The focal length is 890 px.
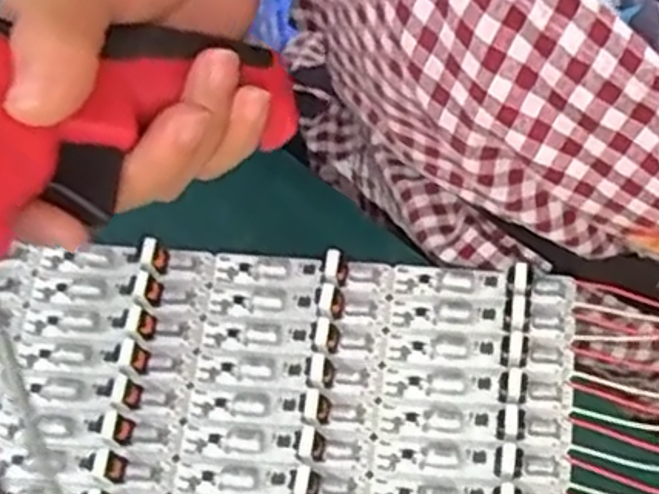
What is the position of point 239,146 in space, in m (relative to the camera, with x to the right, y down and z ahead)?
(-0.028, -0.031, 0.299)

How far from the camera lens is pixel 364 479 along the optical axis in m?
0.329

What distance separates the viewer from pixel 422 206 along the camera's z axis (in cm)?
38.8

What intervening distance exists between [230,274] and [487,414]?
123 millimetres

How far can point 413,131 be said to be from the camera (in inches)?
12.56

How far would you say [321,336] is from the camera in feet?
1.144

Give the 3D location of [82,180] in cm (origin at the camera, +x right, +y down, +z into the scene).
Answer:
(-6.9, -1.7, 26.7)

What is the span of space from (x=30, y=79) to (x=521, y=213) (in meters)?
0.154

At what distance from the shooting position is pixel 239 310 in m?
0.372

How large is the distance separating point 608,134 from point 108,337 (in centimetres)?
22.2

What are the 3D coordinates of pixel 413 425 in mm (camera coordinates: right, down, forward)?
(33, 69, 337)

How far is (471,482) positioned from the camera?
323mm

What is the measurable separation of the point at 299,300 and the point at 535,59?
0.537 feet

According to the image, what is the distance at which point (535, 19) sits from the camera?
0.230 meters

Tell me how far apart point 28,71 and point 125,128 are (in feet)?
0.120

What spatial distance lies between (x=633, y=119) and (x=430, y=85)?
0.061 meters

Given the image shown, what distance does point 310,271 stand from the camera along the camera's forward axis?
37.6 centimetres

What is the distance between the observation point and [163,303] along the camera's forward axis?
375 millimetres
